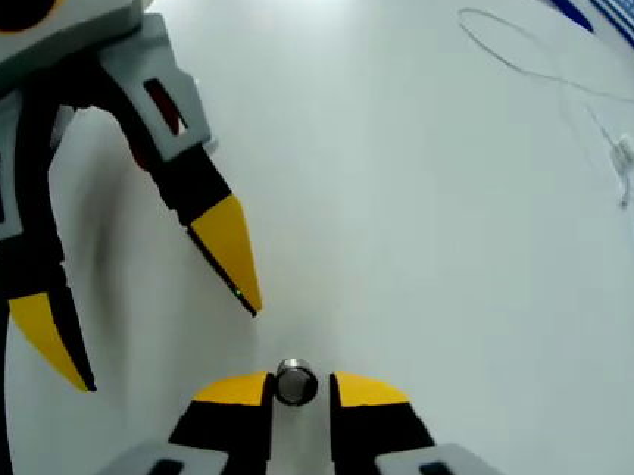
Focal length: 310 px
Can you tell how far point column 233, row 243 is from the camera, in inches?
~4.6 in
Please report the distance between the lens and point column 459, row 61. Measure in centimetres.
~25.8 cm
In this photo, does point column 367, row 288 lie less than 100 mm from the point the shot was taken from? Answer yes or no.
no
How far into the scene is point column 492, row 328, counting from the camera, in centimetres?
~16.5 cm
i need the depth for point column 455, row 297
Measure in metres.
~0.170 m
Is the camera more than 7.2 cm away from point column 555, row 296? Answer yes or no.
yes
